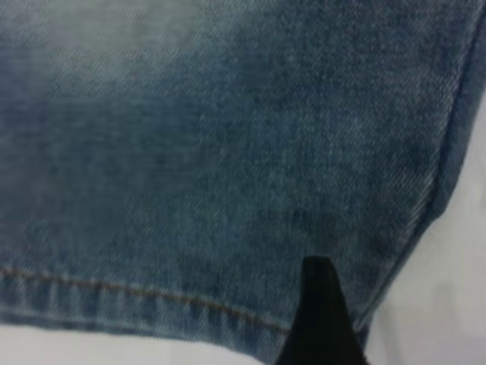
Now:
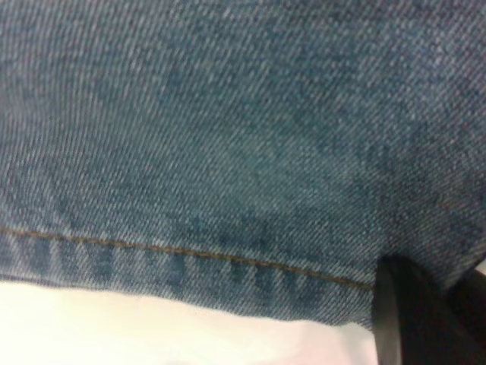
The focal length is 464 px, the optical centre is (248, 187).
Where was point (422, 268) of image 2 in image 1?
moved
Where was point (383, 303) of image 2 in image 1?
on the gripper
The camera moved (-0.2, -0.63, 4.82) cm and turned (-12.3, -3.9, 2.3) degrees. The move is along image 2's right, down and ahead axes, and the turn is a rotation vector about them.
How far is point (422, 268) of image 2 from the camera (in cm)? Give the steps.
Same point in image 1: it moved, so can't triangulate
Estimated depth ≈ 11.5 cm
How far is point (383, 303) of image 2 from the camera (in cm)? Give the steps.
Same point in image 1: it moves with the camera, so can't triangulate
Estimated depth ≈ 11.3 cm
